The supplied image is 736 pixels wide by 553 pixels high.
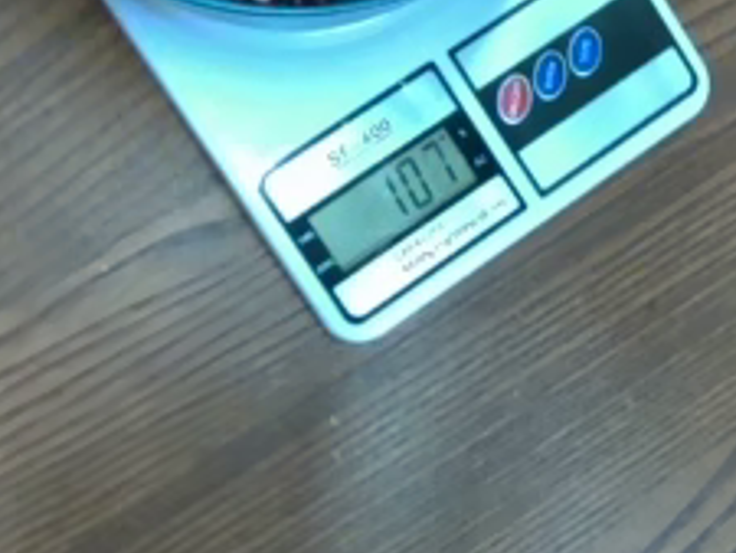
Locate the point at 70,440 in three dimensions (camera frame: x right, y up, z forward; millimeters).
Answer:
(-91, -50, 338)

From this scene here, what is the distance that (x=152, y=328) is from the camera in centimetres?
34.2

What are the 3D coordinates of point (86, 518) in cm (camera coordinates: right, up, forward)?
(-8.6, -7.4, 33.6)

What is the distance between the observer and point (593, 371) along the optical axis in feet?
1.15

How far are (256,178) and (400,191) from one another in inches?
1.76

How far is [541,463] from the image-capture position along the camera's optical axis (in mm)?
347

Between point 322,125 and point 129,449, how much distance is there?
11.7cm

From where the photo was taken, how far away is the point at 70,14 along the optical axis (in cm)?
34.8

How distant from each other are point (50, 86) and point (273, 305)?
0.10m

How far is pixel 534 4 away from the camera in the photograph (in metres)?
0.34

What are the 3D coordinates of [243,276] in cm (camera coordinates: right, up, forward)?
(-3.9, 0.0, 34.5)

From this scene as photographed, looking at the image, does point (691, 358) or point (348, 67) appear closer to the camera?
point (348, 67)

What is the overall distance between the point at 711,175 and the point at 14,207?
23.0 cm

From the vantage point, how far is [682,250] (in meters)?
0.36

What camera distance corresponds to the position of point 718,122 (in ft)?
1.18

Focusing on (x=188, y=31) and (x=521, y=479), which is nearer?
(x=188, y=31)

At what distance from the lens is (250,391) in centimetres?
34.3

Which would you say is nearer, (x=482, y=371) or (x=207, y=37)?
(x=207, y=37)

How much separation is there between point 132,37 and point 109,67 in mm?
26

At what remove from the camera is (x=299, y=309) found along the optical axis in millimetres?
346

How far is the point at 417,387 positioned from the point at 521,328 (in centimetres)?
4.0
